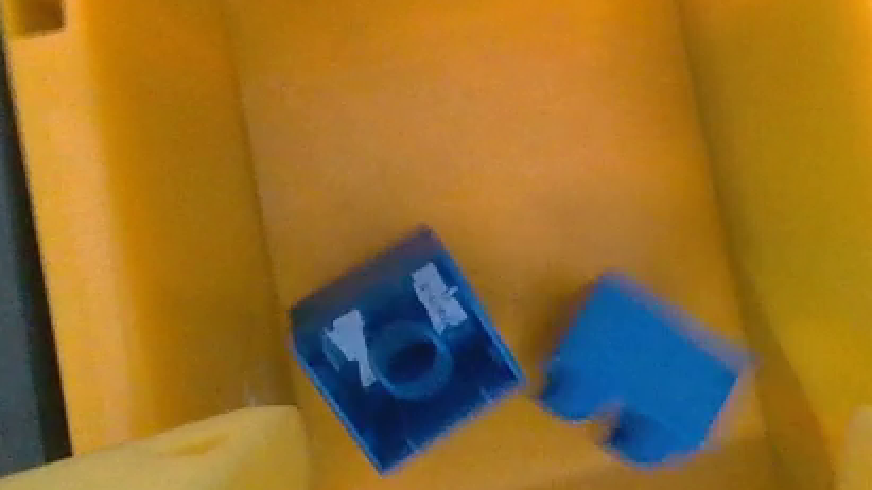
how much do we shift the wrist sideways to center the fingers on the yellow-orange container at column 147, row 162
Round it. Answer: 6 centimeters to the left, roughly.
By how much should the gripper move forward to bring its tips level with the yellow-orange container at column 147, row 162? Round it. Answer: 3 centimeters in the pointing direction.
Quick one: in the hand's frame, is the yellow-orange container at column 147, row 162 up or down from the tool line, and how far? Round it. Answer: It's 2 centimeters up in the gripper's frame.
